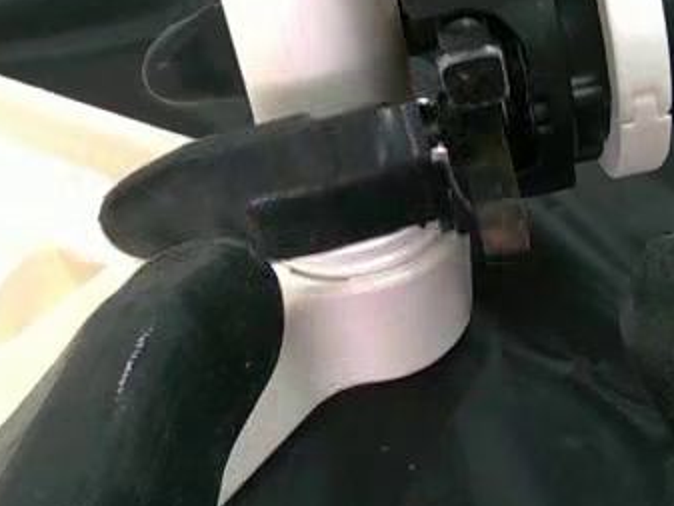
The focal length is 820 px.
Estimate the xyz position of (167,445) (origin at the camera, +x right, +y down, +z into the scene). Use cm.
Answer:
(-1.4, 1.6, 6.8)

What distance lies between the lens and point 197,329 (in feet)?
0.262

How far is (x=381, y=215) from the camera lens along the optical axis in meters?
0.150

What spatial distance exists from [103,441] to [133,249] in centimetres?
11.4

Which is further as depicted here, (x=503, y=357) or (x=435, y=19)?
(x=503, y=357)

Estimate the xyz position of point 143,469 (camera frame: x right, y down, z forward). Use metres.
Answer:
(-0.015, 0.017, 0.064)

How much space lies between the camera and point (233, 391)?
86 millimetres

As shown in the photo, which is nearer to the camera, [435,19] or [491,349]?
[435,19]

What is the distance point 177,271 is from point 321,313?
3.83 inches

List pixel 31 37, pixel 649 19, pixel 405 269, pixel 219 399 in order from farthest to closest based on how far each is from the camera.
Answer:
pixel 31 37, pixel 405 269, pixel 649 19, pixel 219 399

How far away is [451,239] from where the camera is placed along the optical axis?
0.600 ft

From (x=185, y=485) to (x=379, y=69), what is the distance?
0.357 feet

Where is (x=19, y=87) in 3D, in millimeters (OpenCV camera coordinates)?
(-104, -55, 274)

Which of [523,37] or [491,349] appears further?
[491,349]

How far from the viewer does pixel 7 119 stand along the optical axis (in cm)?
27.8

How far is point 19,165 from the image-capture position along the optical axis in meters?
0.266

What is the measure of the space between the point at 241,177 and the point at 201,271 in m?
0.063

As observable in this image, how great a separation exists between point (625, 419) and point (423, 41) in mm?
94

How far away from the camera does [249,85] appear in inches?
6.62

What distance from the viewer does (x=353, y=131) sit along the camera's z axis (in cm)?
14.3

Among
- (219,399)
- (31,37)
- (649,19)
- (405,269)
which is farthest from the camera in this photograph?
(31,37)

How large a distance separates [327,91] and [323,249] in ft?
0.102

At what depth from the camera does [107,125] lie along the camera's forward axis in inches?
9.49
